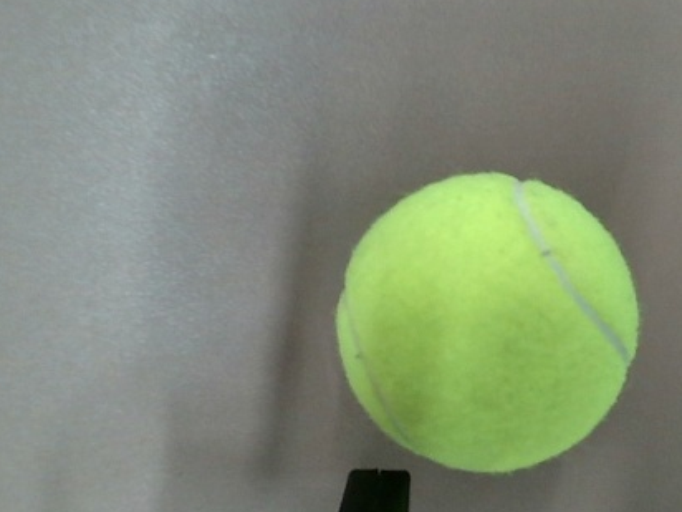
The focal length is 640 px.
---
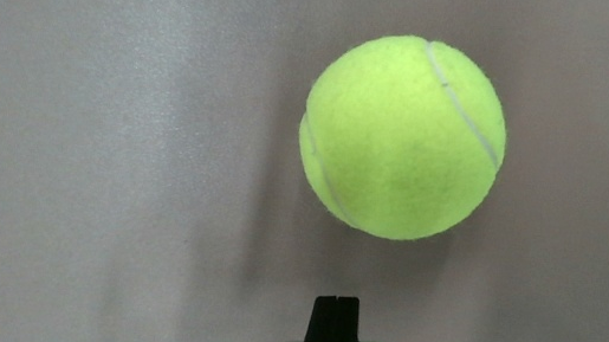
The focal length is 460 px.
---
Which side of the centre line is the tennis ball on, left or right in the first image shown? right
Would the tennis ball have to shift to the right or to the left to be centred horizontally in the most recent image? left
